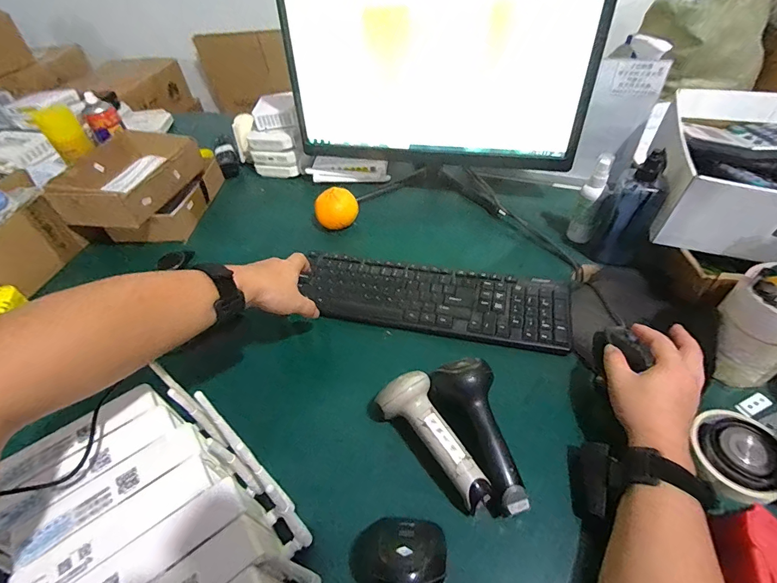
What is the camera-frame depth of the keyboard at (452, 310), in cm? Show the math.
Edge pixels: (299, 281), (571, 318)
Physical size parallel to the image plane ≈ 41.1 cm
Size in pixels = √((571 - 299)² + (318 - 281)²) = 275 px
Focal length ≈ 380 px
Depth = focal length · physical size / size in pixels = 380 · 41.1 / 275 = 56.8 cm
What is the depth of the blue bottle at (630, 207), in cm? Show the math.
Edge pixels: (657, 149), (603, 264)
Physical size parallel to the image plane ≈ 18.5 cm
Size in pixels = √((657 - 603)² + (264 - 149)²) = 127 px
Depth = focal length · physical size / size in pixels = 380 · 18.5 / 127 = 55.4 cm
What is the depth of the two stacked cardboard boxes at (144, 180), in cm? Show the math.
Edge pixels: (45, 187), (221, 186)
Physical size parallel to the image plane ≈ 35.6 cm
Size in pixels = √((221 - 45)² + (187 - 186)²) = 176 px
Depth = focal length · physical size / size in pixels = 380 · 35.6 / 176 = 76.9 cm
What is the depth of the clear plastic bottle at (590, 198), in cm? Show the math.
Edge pixels: (605, 152), (575, 243)
Physical size parallel to the image plane ≈ 15.0 cm
Size in pixels = √((605 - 575)² + (243 - 152)²) = 96 px
Depth = focal length · physical size / size in pixels = 380 · 15.0 / 96 = 59.4 cm
